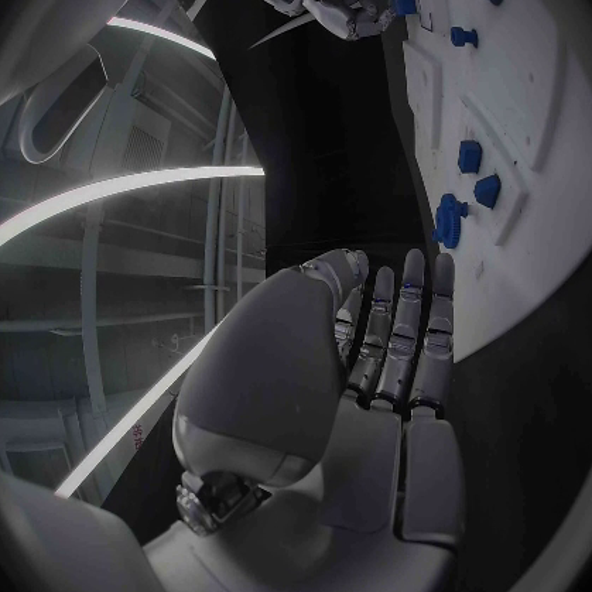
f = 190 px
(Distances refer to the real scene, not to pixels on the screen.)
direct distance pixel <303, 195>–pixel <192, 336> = 197 cm.
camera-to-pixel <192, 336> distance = 227 cm.
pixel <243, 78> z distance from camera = 93 cm.
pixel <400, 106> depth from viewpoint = 37 cm.
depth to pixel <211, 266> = 207 cm.
